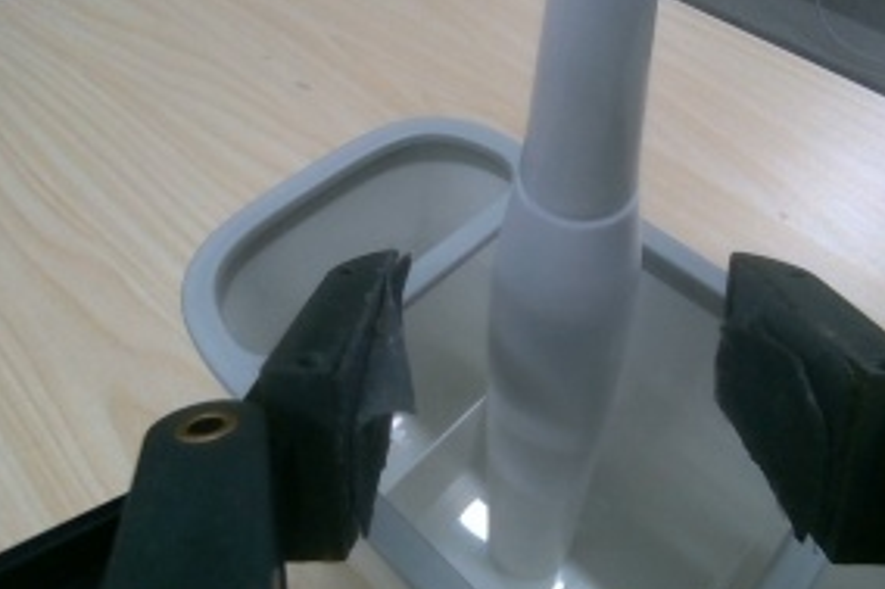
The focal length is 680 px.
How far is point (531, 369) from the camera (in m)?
0.110
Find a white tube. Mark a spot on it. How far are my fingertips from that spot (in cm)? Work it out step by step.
Where the fingertips would meet: pixel (554, 294), depth ≈ 11.2 cm
White tube: pixel (568, 244), depth ≈ 8.8 cm
Forward = object depth − fingertip depth = 8.8 − 11.2 = -2.4 cm
Right of the fingertips ≈ 0.0 cm
Down from the fingertips ≈ -0.8 cm
Straight-line distance = √(forward² + right² + down²) = √((-2.4)² + 0.0² + (-0.8)²) = 2.5 cm
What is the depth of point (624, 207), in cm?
8.7
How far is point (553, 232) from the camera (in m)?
0.087
